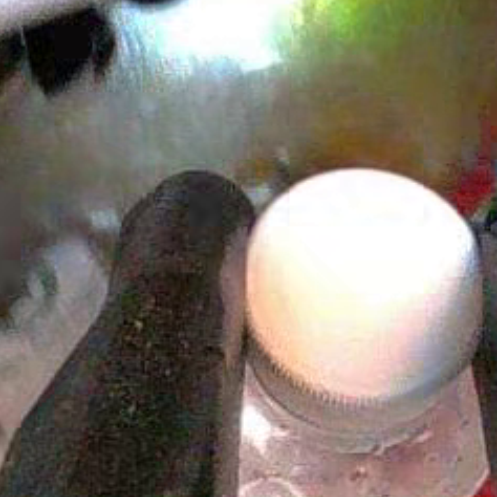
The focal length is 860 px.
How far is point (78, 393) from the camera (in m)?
0.065
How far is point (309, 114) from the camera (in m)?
0.279
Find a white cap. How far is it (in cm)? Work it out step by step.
Position in the image: (361, 256)
Endpoints: (364, 170), (364, 405)
Apparent span = 405 - 170 = 235 px
Physical span ~ 2.7 cm
Distance = focal length * physical span / apparent span = 860 * 2.7 / 235 = 9.9 cm
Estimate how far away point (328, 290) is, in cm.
9.1
